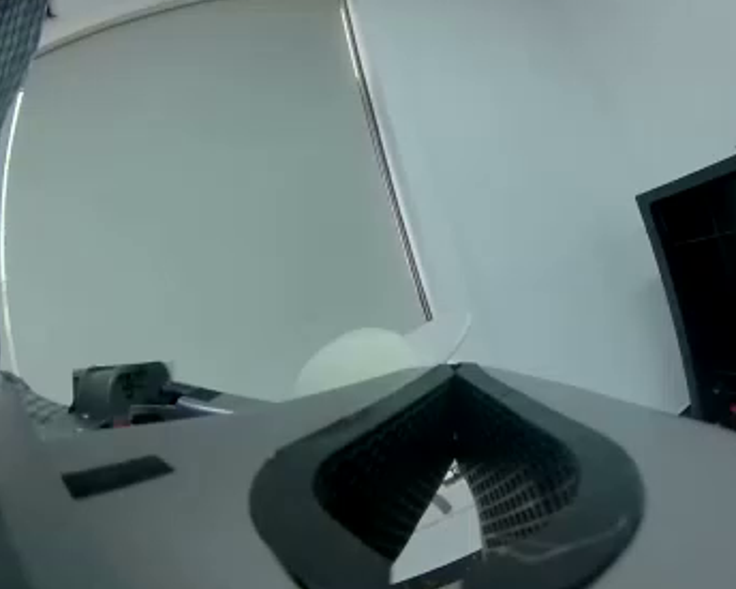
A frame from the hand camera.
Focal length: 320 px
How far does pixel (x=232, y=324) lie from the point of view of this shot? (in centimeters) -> 110.5 centimeters, roughly.
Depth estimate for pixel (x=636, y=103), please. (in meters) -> About 0.806 meters from the camera.
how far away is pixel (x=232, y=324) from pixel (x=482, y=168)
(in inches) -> It's about 38.3 inches.
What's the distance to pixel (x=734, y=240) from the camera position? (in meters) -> About 0.556 meters.
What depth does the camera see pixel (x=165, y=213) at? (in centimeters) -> Depth: 109.8 centimeters.
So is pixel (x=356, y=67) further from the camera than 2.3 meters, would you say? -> Nope.
